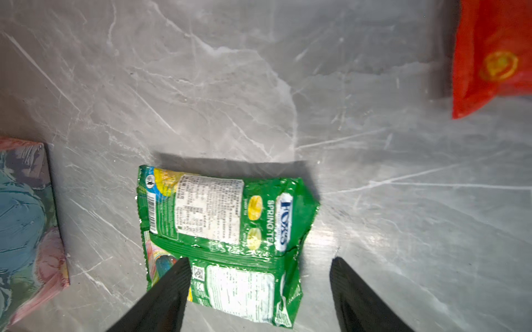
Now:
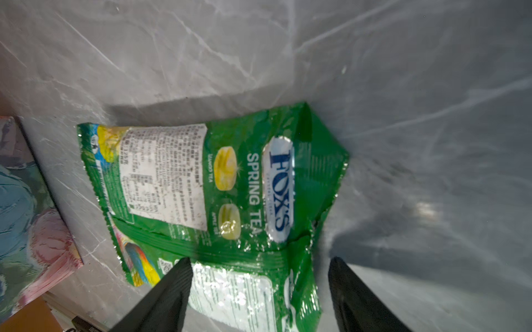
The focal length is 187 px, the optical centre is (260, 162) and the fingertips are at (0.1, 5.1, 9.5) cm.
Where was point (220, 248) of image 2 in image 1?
[244, 255]
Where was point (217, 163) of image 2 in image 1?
[250, 204]
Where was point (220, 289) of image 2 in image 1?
[239, 285]
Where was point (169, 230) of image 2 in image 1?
[209, 244]
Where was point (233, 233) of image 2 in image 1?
[255, 246]
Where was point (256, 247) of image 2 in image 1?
[268, 254]
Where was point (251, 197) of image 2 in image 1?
[268, 224]
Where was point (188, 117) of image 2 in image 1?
[223, 170]
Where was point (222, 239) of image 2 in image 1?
[247, 249]
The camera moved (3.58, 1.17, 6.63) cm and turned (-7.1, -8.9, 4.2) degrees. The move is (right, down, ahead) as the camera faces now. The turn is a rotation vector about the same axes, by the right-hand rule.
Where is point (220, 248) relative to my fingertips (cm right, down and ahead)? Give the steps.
In image 1: (244, 255)
Lens distortion: small
Without the rotation = (244, 255) rotated by (7.1, 8.9, -4.2) degrees = (279, 228)
Parallax in x = 279 - 220 = 59 px
Pixels from centre = 279 - 260 = 19 px
Depth = (focal length × move right - pixels from centre × move ahead) / parallax = (187 × 3.58 - 19 × 6.63) / 59 = (669.46 - 125.97) / 59 = 543.49 / 59 = 9.2 cm
Right of the camera ≈ -2.0 cm
Down from the camera ≈ 4.0 cm
From the fingertips = (right, down, depth) - fingertips = (-2.0, 4.0, 9.2) - (0.1, 5.1, 9.5) = (-2.1, -1.1, -0.3) cm
Between the fingers? maybe
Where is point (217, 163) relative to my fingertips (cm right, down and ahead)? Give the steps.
In image 1: (250, 204)
Lens distortion: small
Without the rotation = (250, 204) rotated by (7.1, 8.9, -4.2) degrees = (281, 180)
Parallax in x = 281 - 217 = 64 px
Pixels from centre = 281 - 260 = 21 px
Depth = (focal length × move right - pixels from centre × move ahead) / parallax = (187 × 3.58 - 21 × 6.63) / 64 = (669.46 - 139.23) / 64 = 530.23 / 64 = 8.3 cm
Right of the camera = (x - centre x) × depth / focal length = (217 - 260) × 8.3 / 187 = -1.9 cm
Down from the camera = (y - centre y) × depth / focal length = (163 - 162) × 8.3 / 187 = 0.0 cm
From the fingertips = (right, down, depth) - fingertips = (-1.9, 0.0, 8.3) - (0.1, 5.1, 9.5) = (-2.0, -5.1, -1.2) cm
Between the fingers? no
